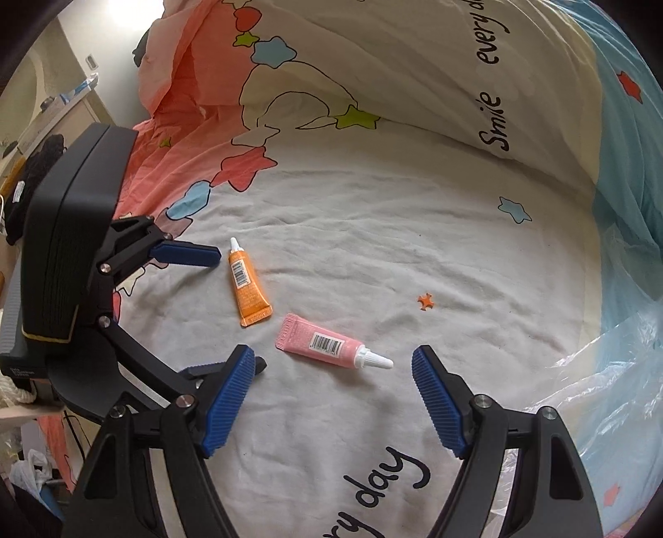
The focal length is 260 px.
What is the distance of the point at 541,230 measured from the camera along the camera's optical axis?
0.163 m

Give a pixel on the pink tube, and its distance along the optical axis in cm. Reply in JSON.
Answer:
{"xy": [327, 342], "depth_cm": 14.2}

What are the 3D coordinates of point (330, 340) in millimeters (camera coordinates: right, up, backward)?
(-1, -33, -143)

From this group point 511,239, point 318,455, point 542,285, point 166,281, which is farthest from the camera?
point 166,281

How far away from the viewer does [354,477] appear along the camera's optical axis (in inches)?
4.52

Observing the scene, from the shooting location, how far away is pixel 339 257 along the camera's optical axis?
0.593ft

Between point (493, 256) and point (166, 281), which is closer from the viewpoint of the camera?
point (493, 256)

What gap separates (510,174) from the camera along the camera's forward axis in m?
0.194

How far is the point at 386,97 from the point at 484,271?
0.206 meters

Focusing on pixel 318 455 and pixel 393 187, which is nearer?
pixel 318 455

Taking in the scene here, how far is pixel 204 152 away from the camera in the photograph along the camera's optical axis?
0.865 feet

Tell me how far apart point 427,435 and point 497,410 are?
0.069 metres

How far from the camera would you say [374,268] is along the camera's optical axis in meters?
0.172

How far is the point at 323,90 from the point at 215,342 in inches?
12.13

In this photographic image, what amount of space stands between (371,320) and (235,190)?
19.0cm

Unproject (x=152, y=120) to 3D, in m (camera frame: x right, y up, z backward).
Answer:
(-0.443, 0.402, -0.410)

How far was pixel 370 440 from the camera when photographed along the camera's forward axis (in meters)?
0.124

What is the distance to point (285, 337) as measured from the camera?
161mm
